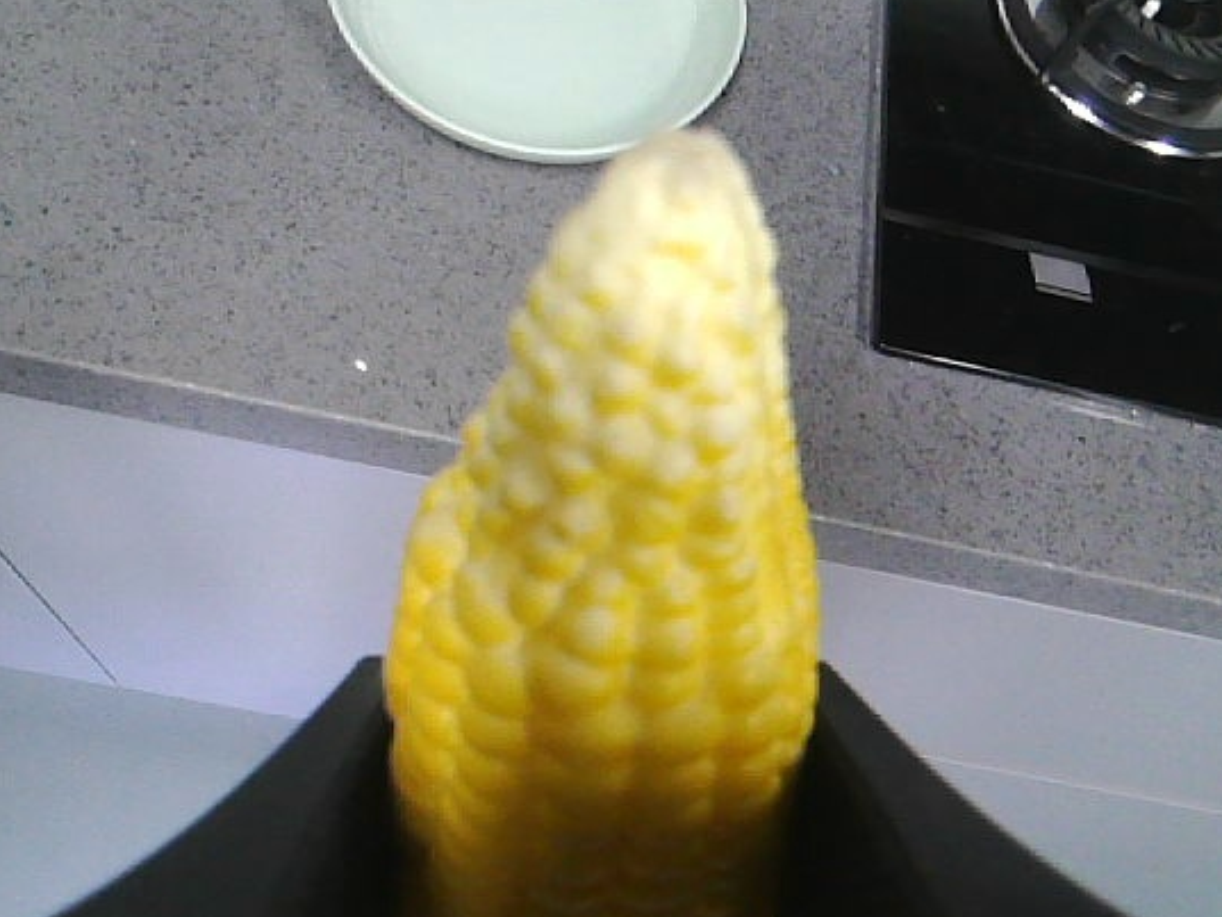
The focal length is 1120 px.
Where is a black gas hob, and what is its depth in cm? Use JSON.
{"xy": [1107, 119], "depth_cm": 57.9}
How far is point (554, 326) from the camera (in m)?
0.086
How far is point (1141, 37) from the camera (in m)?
0.572
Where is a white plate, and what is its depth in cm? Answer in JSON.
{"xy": [535, 53], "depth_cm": 53.8}
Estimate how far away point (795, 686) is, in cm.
10.0
